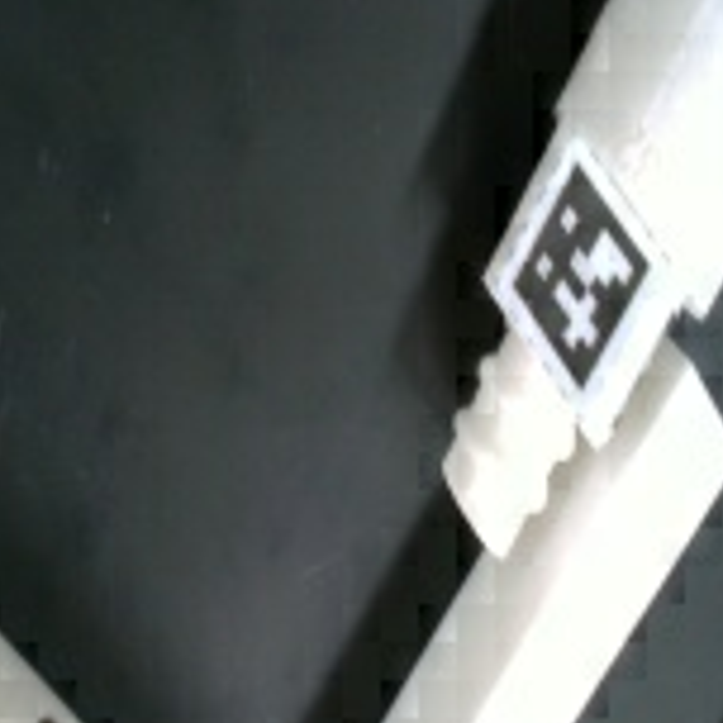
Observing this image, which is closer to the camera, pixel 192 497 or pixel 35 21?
pixel 35 21

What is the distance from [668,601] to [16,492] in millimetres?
184

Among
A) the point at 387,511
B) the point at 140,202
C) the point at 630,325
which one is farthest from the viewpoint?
the point at 387,511

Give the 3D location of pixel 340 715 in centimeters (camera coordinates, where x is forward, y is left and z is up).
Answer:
(21.8, 0.6, -5.8)

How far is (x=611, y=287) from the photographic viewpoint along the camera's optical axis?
0.160 metres

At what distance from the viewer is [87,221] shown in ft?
0.595

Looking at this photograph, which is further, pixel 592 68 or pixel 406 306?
pixel 406 306

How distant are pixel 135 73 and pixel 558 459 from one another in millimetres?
111

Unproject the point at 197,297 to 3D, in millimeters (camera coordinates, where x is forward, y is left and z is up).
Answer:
(188, 41, 9)

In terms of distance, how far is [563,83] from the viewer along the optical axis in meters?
0.190

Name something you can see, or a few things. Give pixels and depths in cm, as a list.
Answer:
- post (596, 263): 16.2 cm

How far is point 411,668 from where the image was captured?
218 millimetres

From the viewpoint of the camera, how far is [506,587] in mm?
196

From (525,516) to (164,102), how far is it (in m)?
0.102

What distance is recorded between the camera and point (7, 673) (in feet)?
0.640

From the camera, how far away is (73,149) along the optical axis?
0.178 metres

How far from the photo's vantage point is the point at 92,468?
19.4cm

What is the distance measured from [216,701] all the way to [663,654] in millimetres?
134
